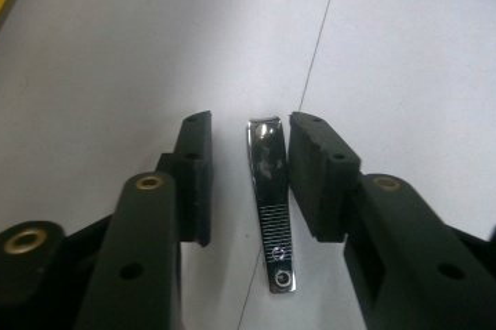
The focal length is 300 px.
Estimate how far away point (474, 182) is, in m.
0.108
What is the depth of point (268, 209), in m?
0.098
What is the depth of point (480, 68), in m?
0.118
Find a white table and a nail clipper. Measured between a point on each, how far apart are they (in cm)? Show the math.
White table: pixel (109, 82), depth ≈ 11.4 cm
Nail clipper: pixel (270, 206), depth ≈ 9.8 cm
Gap in the image plane ≈ 7.4 cm
Depth gap = 11.4 − 9.8 = 1.6 cm
Distance = √(gap in the image plane² + depth gap²) = √(7.4² + 1.6²) = 7.6 cm
